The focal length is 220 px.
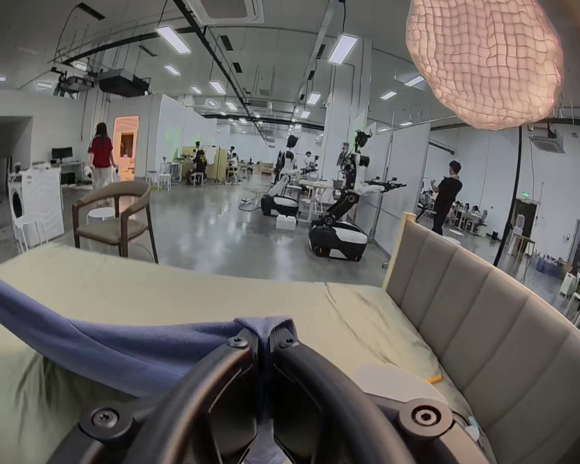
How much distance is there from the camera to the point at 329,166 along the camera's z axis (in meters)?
5.64

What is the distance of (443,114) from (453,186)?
201.27 inches

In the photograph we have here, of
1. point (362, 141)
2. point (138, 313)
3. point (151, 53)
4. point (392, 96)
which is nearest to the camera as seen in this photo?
point (138, 313)

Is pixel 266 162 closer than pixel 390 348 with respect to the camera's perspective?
No

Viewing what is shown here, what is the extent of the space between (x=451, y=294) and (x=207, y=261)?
2.01 meters

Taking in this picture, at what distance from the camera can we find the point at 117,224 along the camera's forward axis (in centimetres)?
131.9

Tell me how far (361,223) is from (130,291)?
12.273 ft

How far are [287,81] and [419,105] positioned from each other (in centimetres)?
487.9

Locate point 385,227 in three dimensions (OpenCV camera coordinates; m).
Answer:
(1.394, -0.071, 3.069)

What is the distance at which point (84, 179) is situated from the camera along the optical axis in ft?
16.03

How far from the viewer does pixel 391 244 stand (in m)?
2.81

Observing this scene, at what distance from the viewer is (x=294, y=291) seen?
0.92 m

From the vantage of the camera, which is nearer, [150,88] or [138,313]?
[138,313]

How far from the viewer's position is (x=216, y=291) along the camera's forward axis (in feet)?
2.68

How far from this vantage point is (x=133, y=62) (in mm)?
4211

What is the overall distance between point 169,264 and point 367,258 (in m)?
2.30

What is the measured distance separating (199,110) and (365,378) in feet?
27.48

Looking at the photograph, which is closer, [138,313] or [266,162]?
[138,313]

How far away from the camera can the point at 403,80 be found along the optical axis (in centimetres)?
545.0

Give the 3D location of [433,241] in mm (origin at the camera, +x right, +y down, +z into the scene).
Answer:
(538, 36, 725)

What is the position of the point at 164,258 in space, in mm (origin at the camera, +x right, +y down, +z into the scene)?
(-1237, 264, 1956)

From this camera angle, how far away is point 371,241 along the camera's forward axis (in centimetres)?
339.7

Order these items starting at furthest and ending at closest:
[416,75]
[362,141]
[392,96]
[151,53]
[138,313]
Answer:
[392,96], [416,75], [151,53], [362,141], [138,313]
